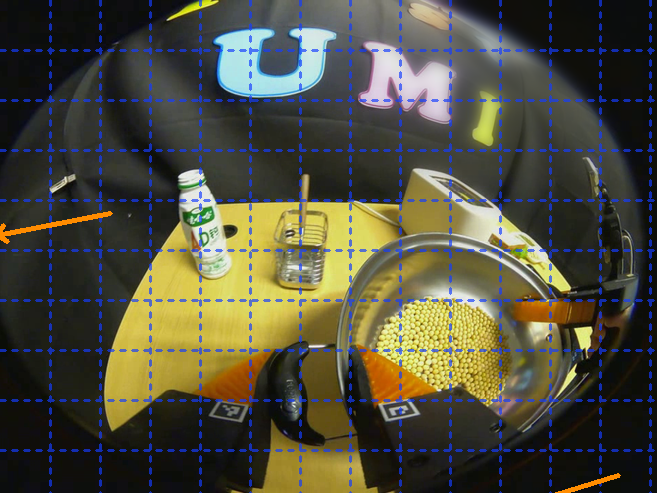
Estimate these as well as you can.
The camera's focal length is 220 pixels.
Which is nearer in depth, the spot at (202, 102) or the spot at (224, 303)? spot at (224, 303)
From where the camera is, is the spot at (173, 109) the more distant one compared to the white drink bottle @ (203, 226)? Yes.
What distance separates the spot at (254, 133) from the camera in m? 0.505
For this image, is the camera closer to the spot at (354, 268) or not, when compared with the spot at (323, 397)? No.
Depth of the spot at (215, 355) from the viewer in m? 0.220
